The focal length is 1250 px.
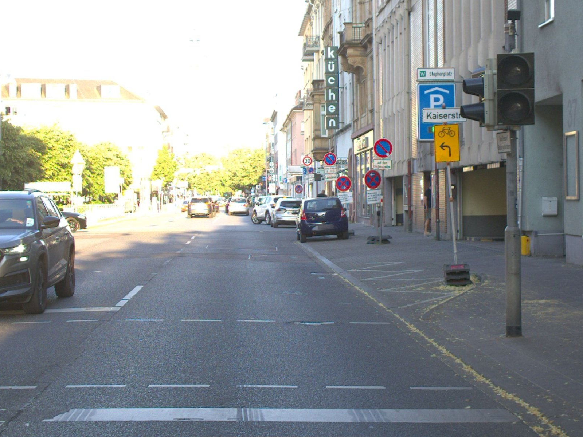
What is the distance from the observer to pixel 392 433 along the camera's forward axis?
8.20m

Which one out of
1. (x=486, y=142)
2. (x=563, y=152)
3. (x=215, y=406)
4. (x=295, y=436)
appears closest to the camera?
(x=295, y=436)

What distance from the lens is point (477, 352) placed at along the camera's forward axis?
1241 centimetres

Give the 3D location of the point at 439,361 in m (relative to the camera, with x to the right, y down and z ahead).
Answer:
(1.41, 1.35, 11.96)

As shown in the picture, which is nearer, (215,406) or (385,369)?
(215,406)

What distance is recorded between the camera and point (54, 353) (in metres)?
12.2

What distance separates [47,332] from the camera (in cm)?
1409

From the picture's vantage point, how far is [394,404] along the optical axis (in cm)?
936

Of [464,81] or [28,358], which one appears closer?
[28,358]

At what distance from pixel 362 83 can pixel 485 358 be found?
57.3 m

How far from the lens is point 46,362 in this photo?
11.5 metres

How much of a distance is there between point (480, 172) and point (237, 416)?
30.0 metres

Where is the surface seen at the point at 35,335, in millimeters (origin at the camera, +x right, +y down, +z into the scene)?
(-2829, 1288, 13755)

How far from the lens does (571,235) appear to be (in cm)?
2641

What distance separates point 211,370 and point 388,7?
149 feet

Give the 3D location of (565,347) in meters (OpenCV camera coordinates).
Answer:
(2.67, 1.25, 12.23)

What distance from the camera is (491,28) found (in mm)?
32446

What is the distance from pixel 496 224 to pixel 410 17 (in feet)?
39.1

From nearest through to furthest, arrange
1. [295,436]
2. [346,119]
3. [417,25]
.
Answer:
[295,436] → [417,25] → [346,119]

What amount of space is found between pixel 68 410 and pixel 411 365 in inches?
148

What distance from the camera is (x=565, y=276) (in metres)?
20.1

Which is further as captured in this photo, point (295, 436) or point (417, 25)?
point (417, 25)

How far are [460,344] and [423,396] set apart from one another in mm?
3530
